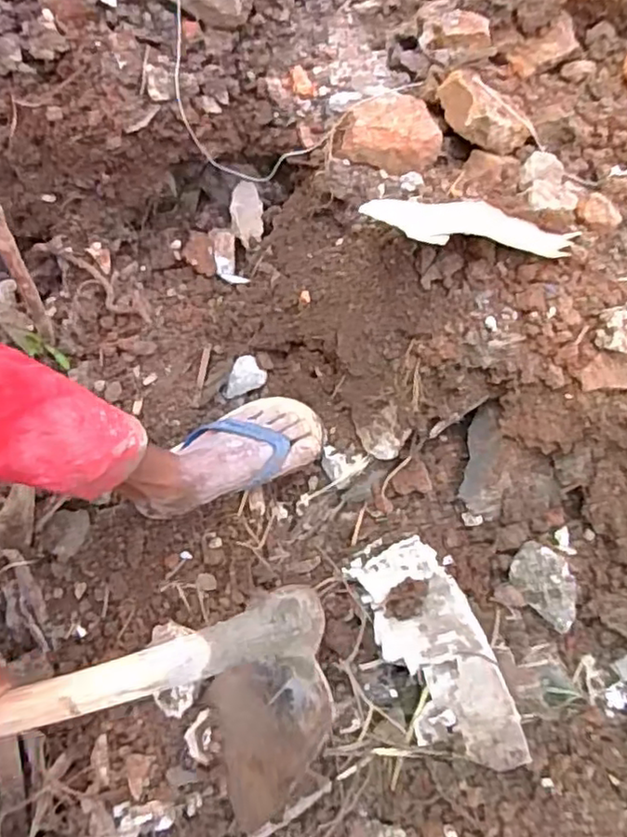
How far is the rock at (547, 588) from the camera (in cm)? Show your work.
Endpoints: (514, 557), (576, 616)
True size ≈ 9.5 cm
Size in the image = √((576 − 514)² + (616 − 557)²) = 86 px
Focal length ≈ 640 px
Distance = focal length × true size ÷ size in the image = 640 × 9.5 ÷ 86 = 70.7 cm
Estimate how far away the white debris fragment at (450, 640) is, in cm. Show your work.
Endpoints: (400, 540), (500, 772)
True size ≈ 28.5 cm
Size in the image = √((500 − 400)² + (772 − 540)²) = 253 px
Distance = focal length × true size ÷ size in the image = 640 × 28.5 ÷ 253 = 72.1 cm
